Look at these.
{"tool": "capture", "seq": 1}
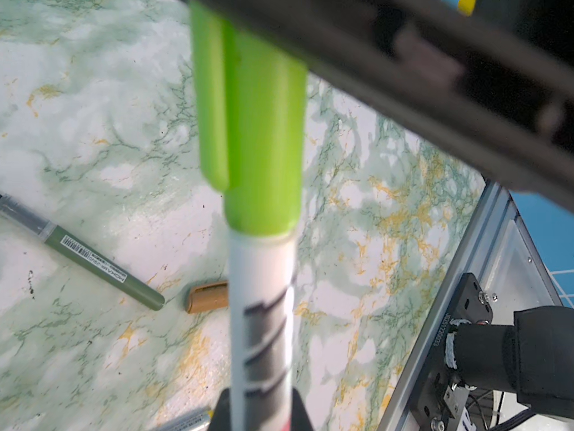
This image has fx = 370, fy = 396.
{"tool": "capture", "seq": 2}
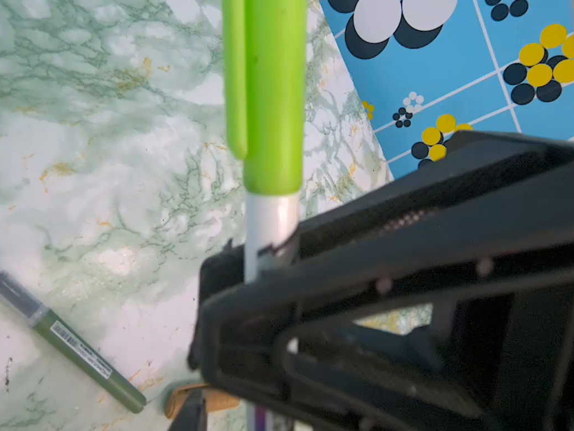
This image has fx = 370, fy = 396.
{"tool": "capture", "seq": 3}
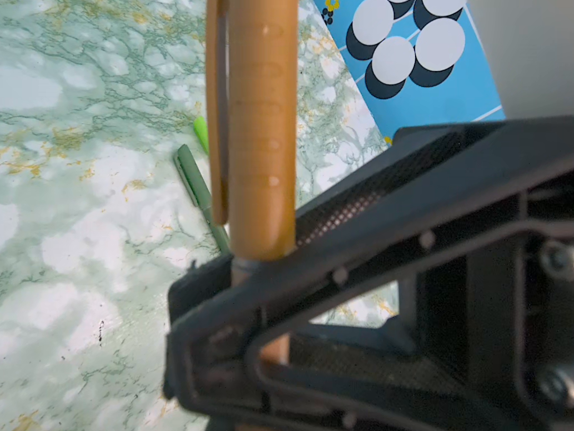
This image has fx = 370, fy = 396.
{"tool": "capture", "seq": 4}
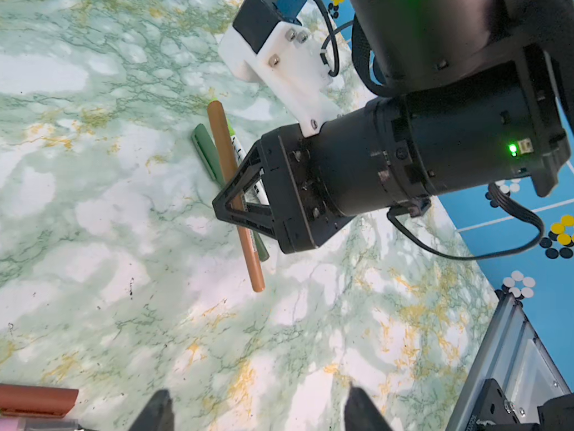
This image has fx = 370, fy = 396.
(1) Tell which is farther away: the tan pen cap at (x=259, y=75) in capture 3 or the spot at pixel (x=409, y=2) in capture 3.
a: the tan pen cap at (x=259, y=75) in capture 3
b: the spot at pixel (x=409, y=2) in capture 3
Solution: b: the spot at pixel (x=409, y=2) in capture 3
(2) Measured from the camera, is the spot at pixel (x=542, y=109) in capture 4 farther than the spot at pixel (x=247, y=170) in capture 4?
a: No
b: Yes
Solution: a: No
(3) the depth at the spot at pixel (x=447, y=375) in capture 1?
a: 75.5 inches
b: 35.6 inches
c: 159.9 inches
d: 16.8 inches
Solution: d: 16.8 inches
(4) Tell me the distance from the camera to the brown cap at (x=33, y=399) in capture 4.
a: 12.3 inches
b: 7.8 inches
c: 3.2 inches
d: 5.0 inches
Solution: b: 7.8 inches
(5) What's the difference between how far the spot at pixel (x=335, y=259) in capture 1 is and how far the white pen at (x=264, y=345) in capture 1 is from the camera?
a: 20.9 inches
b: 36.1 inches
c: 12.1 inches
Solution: c: 12.1 inches
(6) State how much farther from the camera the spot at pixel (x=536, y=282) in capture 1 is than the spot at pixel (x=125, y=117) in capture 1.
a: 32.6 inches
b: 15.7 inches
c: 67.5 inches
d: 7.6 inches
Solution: b: 15.7 inches
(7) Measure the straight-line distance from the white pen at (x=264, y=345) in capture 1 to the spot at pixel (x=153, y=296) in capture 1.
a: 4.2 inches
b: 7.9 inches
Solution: b: 7.9 inches
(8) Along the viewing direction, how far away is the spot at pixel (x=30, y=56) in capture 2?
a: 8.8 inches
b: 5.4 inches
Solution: a: 8.8 inches
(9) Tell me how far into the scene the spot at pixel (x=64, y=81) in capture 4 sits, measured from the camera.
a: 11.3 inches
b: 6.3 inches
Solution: a: 11.3 inches
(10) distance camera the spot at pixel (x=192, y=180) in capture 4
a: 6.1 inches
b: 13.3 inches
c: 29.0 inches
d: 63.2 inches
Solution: b: 13.3 inches
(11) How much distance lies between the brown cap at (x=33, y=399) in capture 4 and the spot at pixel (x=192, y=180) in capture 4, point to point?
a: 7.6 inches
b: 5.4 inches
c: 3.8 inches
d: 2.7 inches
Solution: a: 7.6 inches
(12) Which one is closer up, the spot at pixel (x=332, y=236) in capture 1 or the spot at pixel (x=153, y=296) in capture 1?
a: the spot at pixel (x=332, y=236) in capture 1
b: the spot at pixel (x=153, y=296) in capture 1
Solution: b: the spot at pixel (x=153, y=296) in capture 1
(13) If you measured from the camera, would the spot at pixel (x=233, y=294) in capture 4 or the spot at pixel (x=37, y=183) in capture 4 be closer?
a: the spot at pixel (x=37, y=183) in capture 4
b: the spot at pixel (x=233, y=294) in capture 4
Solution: a: the spot at pixel (x=37, y=183) in capture 4
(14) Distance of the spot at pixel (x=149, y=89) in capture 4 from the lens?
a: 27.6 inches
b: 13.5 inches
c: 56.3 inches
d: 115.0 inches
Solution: b: 13.5 inches
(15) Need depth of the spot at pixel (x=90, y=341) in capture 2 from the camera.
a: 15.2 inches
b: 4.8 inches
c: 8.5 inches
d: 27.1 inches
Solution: c: 8.5 inches
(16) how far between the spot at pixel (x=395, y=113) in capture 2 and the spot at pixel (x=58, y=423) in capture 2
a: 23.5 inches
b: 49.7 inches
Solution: a: 23.5 inches
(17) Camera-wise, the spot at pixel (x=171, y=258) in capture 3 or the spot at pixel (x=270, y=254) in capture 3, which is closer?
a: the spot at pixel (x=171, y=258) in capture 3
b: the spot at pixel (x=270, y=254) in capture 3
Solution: b: the spot at pixel (x=270, y=254) in capture 3
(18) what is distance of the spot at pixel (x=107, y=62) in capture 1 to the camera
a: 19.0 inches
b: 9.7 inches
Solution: b: 9.7 inches
